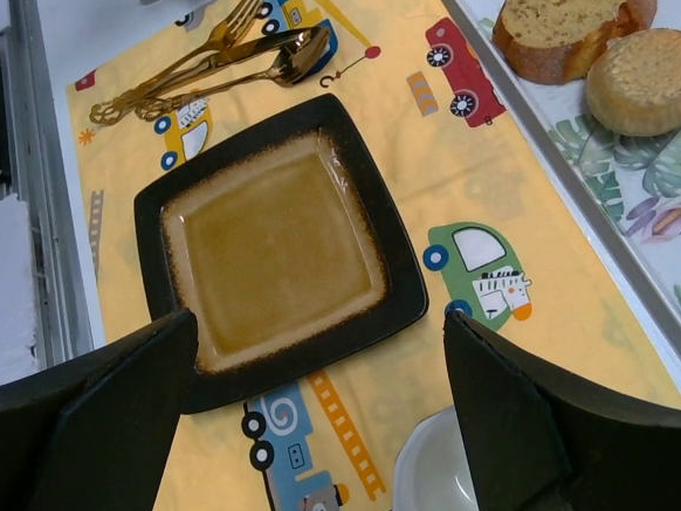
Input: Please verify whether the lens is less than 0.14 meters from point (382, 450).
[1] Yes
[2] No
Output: 2
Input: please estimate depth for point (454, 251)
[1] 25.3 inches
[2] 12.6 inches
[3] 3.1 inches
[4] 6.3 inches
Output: 2
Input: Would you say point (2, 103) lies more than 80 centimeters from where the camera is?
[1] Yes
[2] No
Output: 2
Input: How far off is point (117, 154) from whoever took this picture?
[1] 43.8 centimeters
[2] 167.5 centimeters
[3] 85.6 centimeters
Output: 1
